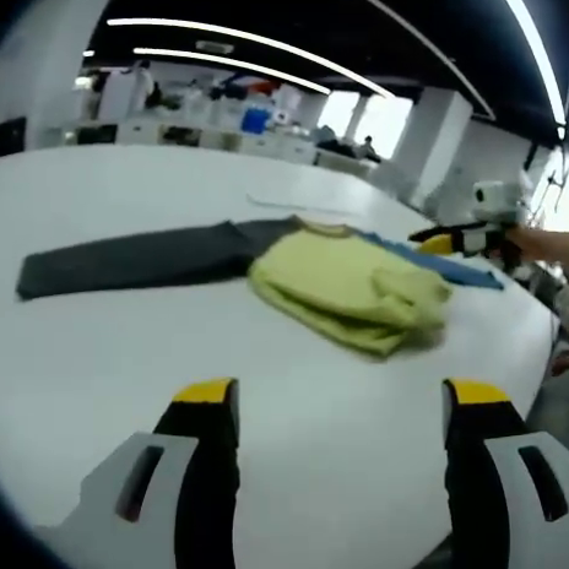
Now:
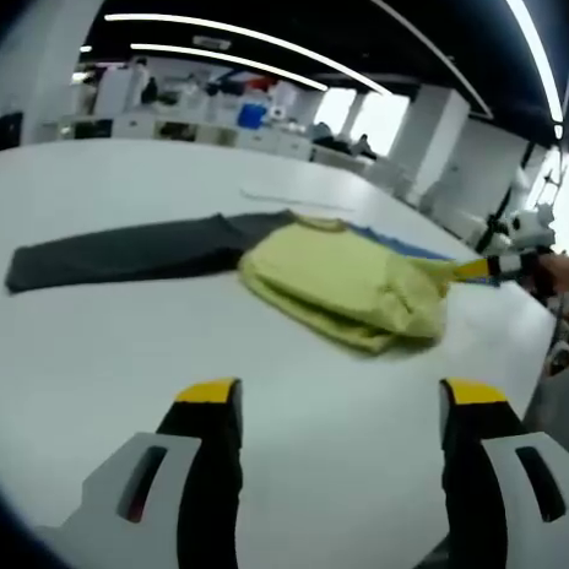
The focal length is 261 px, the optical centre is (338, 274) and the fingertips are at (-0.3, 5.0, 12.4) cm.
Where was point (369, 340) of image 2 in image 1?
[377, 343]
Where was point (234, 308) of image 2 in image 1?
[243, 314]
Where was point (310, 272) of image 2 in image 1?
[319, 278]
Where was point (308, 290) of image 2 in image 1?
[316, 295]
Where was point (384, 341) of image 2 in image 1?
[391, 344]
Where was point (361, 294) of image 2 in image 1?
[366, 298]
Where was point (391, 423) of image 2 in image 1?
[398, 423]
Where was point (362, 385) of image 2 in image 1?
[370, 387]
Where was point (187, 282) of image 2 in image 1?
[197, 289]
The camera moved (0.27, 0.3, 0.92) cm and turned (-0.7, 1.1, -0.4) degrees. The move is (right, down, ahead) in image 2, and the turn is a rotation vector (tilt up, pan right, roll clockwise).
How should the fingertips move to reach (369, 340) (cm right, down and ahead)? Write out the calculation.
Same point in image 1: (377, 343)
Lens distortion: small
Corrected for the turn = (377, 343) rotated by (0.7, -1.1, 0.4) degrees = (371, 340)
Shift in x = 371 - 369 = 2 px, too small to triangulate
Estimated depth ~ 24.3 cm
Right of the camera ~ 3.0 cm
Down from the camera ~ 6.3 cm
From the fingertips = (right, down, depth) - fingertips = (3.0, 6.3, 24.3) - (-0.3, 5.0, 12.4) = (3.3, 1.3, 11.9) cm
Between the fingers? no
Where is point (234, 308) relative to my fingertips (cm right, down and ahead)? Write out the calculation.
Same point in image 1: (243, 314)
Lens distortion: small
Corrected for the turn = (243, 314) rotated by (0.7, -1.1, 0.4) degrees = (237, 310)
Shift in x = 237 - 234 = 3 px, too small to triangulate
Estimated depth ~ 23.1 cm
Right of the camera ~ -9.8 cm
Down from the camera ~ 3.3 cm
From the fingertips = (right, down, depth) - fingertips = (-9.8, 3.3, 23.1) - (-0.3, 5.0, 12.4) = (-9.5, -1.7, 10.7) cm
Between the fingers? no
